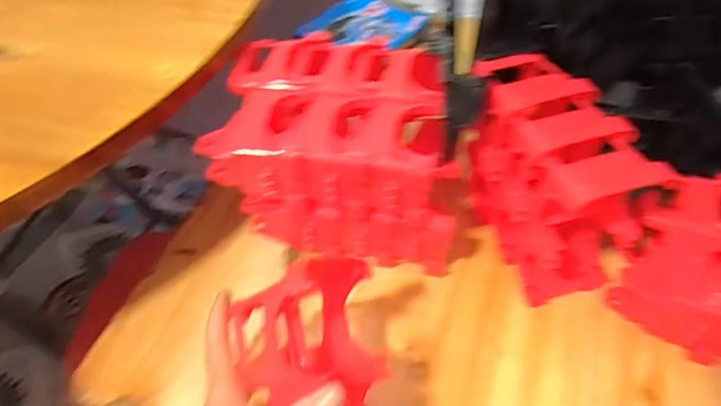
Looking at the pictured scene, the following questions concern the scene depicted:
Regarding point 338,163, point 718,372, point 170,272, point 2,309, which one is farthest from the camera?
point 2,309

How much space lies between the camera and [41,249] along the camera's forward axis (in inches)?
43.47

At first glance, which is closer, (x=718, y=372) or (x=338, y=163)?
(x=338, y=163)

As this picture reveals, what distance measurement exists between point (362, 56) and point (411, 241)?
0.168m

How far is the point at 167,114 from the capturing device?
1.259ft

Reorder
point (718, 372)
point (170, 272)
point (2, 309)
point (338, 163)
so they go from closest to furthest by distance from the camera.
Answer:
1. point (338, 163)
2. point (718, 372)
3. point (170, 272)
4. point (2, 309)

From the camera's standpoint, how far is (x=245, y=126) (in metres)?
0.410

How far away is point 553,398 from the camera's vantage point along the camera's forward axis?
41.0 centimetres

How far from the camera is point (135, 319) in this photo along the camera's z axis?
0.460 m

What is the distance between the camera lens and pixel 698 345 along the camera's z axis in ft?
1.315

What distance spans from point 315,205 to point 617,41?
13.78 inches

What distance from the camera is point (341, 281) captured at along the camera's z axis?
0.373m

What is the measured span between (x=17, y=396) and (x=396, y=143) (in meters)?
0.978

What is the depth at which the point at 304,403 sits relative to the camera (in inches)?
11.39

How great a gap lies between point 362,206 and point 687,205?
27.2 cm

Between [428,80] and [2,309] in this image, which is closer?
[428,80]

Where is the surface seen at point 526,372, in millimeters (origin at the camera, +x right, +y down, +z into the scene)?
(136, 139, 423)

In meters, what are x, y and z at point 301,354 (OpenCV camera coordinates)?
(-0.045, 0.115, 0.388)

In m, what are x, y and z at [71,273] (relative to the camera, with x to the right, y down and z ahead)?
(-0.633, 0.155, 1.109)

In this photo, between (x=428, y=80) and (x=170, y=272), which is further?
(x=170, y=272)

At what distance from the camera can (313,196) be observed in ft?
1.367

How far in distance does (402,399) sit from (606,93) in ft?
1.200
